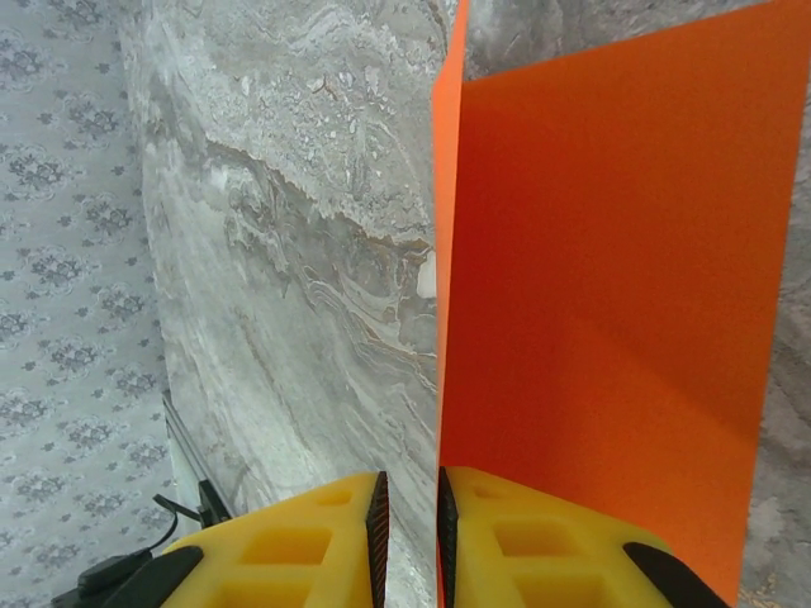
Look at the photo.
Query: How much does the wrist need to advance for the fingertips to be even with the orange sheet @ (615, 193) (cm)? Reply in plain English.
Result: 3.5 cm or so.
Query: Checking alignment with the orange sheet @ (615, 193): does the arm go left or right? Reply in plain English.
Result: That's right.
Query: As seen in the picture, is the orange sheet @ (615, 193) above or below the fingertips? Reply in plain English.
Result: The orange sheet @ (615, 193) appears above the fingertips in the picture.
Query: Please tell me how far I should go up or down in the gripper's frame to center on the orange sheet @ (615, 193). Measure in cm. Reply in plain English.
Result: Should be 4.9 cm up.
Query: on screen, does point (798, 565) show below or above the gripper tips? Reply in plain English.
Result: Point (798, 565) appears below the gripper tips in the camera image.
